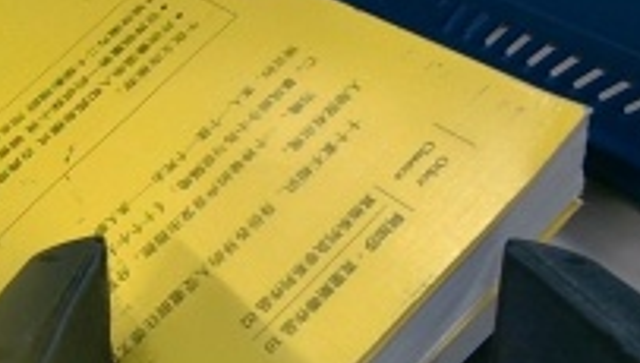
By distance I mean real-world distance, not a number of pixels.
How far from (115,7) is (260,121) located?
6.9 cm

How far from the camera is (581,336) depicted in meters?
0.077

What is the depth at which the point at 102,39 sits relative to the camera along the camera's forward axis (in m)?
0.160

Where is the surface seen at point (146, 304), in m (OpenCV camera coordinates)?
(-0.026, 0.018, 0.098)

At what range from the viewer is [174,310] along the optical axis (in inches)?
3.78

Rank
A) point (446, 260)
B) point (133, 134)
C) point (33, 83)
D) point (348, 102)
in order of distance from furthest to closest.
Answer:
1. point (33, 83)
2. point (133, 134)
3. point (348, 102)
4. point (446, 260)

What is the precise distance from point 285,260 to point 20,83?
0.099 m

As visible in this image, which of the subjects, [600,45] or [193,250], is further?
[600,45]

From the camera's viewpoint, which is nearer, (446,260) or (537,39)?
(446,260)

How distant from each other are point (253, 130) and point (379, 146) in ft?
0.081

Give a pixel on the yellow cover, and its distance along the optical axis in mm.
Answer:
(48,149), 140 mm

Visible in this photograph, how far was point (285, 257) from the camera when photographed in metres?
0.095

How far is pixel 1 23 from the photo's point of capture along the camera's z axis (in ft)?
0.573

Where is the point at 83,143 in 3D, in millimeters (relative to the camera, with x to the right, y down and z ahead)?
(-48, -8, 136)

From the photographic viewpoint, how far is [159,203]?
0.114 m

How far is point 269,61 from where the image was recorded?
0.129 m

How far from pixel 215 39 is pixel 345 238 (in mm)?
66

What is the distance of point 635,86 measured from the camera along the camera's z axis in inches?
5.92
